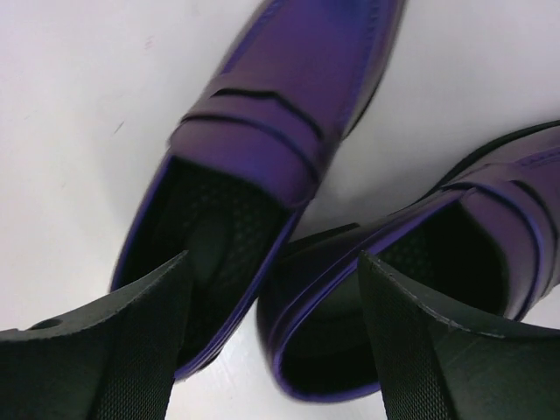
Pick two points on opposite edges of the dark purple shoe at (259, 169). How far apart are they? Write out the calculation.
True size ≈ 7.5 cm
Edges: (180, 124), (310, 199)
Size in pixels = sqrt((310 - 180)^2 + (199 - 124)^2) = 150 px
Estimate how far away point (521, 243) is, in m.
0.156
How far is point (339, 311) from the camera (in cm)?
18.3
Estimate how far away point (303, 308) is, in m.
0.157
